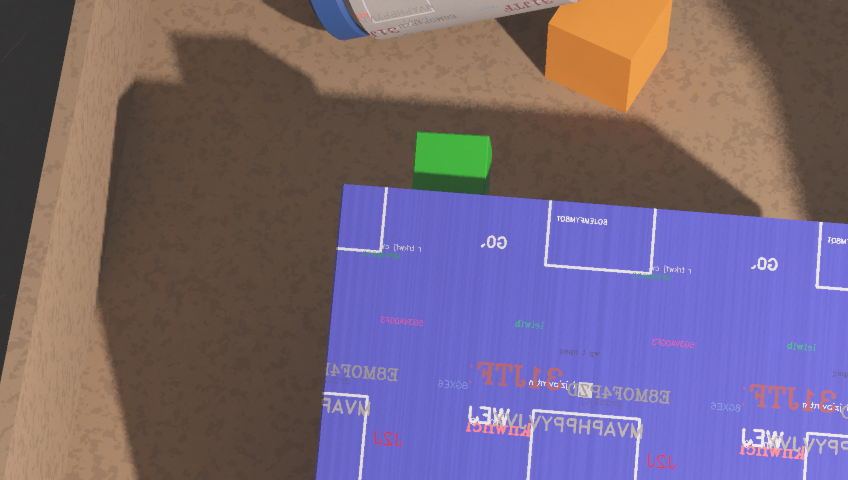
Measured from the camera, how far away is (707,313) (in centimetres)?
109.6

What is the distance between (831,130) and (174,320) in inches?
11.72

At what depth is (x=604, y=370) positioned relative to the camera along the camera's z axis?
1.09 metres

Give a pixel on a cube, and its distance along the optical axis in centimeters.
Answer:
(607, 47), 124.1 centimeters

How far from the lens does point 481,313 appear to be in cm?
109.8

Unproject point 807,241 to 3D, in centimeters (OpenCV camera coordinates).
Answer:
(14.5, 0.1, 109.9)

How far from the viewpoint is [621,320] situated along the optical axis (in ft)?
3.60

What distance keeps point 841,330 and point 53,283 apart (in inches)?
11.81

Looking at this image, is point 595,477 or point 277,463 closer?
point 595,477

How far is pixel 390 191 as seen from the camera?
110.8 cm

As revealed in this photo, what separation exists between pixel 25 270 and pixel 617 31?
0.30m

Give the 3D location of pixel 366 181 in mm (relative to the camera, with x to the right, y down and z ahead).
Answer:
(-25, -25, 1252)

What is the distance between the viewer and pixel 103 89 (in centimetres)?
119.5

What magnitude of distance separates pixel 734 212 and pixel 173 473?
266 millimetres

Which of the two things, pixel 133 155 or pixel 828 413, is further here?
pixel 133 155

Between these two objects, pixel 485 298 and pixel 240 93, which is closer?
pixel 485 298

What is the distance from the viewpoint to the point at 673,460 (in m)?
1.09

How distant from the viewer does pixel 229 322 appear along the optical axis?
1214 mm
